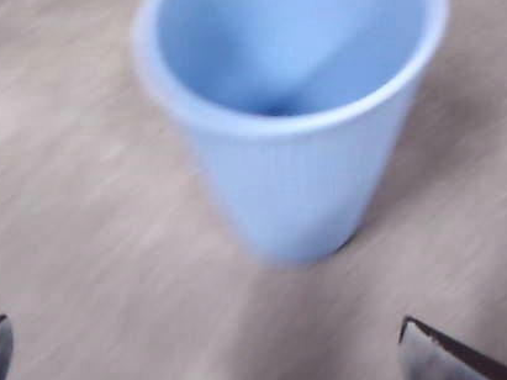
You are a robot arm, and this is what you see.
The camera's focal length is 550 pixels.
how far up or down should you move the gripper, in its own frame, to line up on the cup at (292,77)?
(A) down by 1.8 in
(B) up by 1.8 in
B
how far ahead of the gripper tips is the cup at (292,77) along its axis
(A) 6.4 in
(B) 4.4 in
B
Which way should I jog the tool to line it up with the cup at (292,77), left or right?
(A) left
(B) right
B
